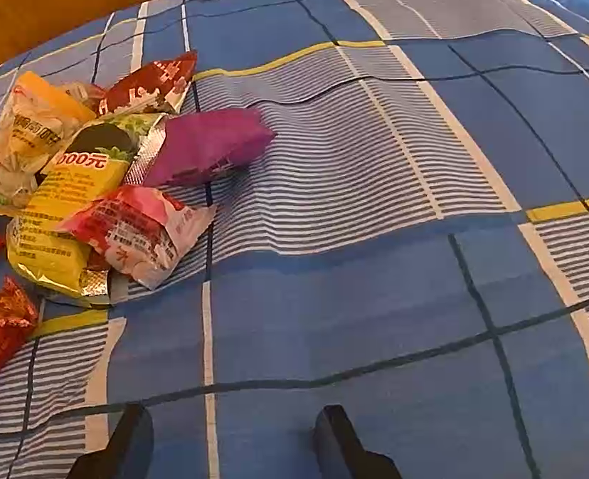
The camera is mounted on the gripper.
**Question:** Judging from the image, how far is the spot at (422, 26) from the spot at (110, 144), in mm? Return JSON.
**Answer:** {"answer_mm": 229}

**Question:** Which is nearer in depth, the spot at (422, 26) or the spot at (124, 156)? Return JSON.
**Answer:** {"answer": "spot at (124, 156)"}

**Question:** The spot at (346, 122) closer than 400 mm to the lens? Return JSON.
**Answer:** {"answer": true}

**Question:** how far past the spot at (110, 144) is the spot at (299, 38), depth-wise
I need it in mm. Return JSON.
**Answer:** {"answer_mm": 83}

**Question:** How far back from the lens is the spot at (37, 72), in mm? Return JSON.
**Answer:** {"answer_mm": 331}

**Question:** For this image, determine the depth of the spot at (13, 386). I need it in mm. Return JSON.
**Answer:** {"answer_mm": 140}

